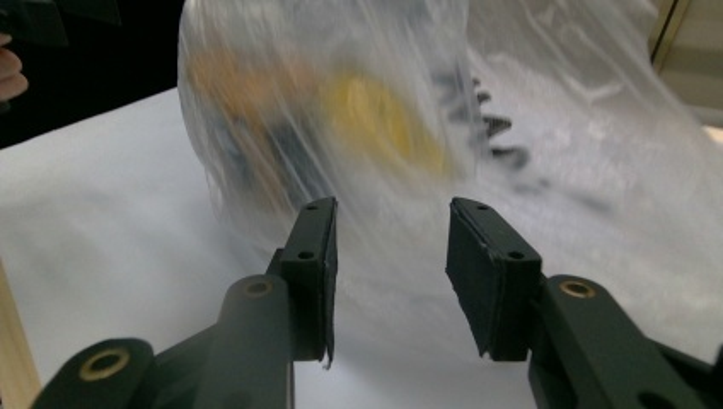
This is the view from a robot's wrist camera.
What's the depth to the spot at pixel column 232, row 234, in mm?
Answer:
313 mm
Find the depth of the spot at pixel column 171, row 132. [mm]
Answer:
475 mm
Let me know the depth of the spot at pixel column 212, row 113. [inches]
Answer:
8.9 in
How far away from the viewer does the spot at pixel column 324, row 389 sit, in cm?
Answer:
20.5 cm
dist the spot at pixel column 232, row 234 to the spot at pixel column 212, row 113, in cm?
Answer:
12.1 cm
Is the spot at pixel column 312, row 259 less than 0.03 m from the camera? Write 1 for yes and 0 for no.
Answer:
0
